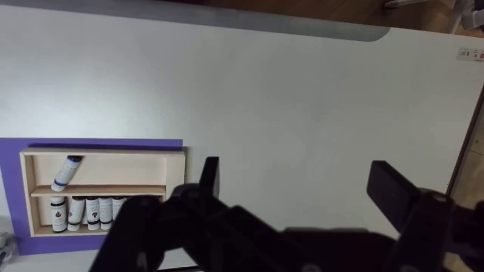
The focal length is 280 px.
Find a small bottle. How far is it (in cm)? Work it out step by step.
Pixel: (66, 172)
Endpoints: (55, 191), (76, 155)
Span in the image = √((76 − 55)² + (191 − 155)²) = 42 px
True span ≈ 8.2 cm
Distance = focal length × true span ÷ span in the image = 280 × 8.2 ÷ 42 = 54.7 cm
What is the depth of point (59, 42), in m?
0.475
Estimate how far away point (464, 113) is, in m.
0.742
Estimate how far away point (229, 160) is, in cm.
62.3
